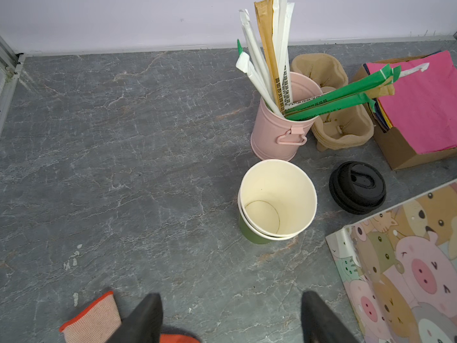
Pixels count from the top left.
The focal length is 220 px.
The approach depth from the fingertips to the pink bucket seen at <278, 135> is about 268 millimeters.
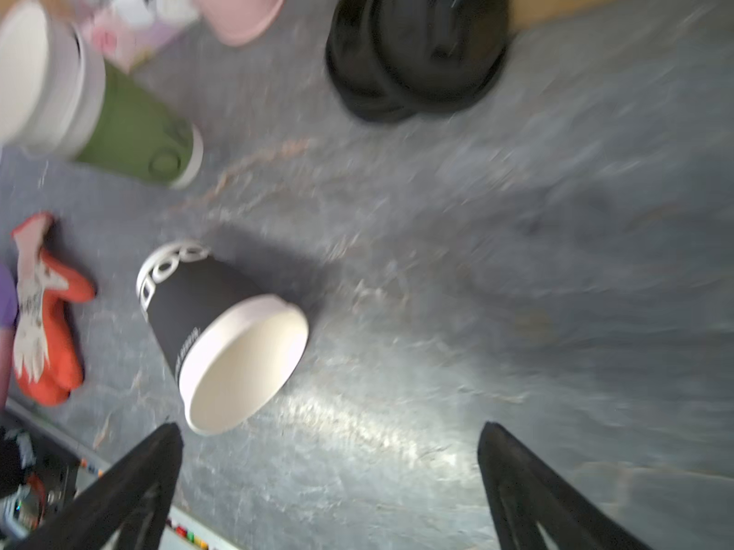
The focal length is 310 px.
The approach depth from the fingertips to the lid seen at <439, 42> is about 143 millimeters.
